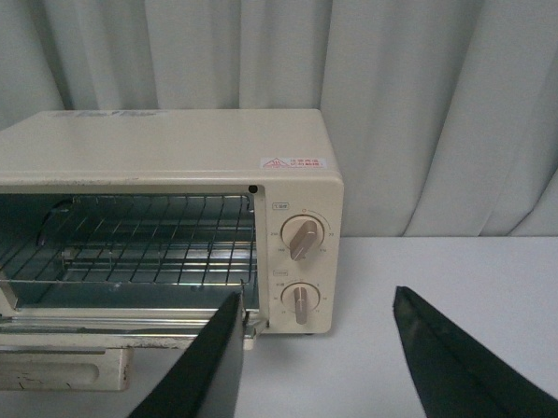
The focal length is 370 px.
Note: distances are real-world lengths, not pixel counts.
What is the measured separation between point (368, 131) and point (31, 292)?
43.1 centimetres

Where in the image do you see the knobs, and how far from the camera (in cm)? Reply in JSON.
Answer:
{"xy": [300, 238], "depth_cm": 30.8}

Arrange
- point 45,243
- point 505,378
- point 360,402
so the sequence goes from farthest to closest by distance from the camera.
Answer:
point 45,243, point 360,402, point 505,378

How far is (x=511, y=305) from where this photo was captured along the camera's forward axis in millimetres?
458

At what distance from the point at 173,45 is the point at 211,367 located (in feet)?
1.38

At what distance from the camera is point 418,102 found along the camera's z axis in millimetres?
461

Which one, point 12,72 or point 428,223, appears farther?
point 428,223

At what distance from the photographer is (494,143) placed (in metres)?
0.46

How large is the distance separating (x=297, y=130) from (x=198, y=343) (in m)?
0.33

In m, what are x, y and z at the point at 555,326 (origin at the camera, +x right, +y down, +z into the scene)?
(0.321, 0.136, 0.432)

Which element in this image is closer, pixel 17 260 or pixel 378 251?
pixel 17 260

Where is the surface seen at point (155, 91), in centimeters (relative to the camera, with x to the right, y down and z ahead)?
(-15.4, -14.6, 46.0)

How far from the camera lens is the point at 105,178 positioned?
0.954ft

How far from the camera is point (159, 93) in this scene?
44.8cm

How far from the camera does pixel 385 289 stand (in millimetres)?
480

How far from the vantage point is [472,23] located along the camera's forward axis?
41.3 centimetres

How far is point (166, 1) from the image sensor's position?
0.39 meters

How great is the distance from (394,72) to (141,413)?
1.487 ft
